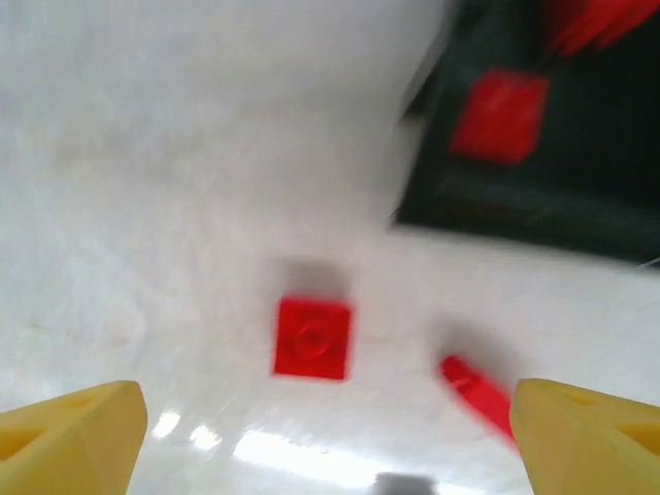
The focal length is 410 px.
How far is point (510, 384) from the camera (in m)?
0.190
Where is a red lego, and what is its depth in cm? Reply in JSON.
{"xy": [312, 344], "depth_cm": 16.8}
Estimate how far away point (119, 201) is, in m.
0.188
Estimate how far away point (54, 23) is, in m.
0.186
